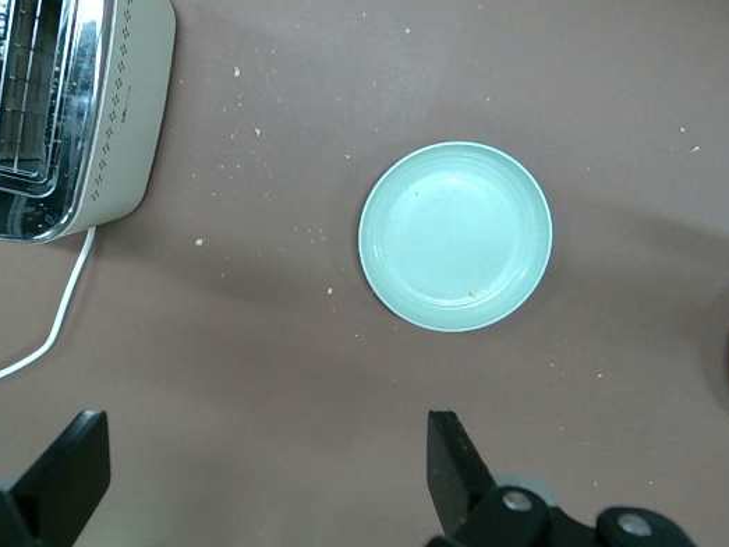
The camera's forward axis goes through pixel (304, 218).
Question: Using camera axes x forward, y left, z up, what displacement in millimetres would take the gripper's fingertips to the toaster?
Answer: (296, 136, 173)

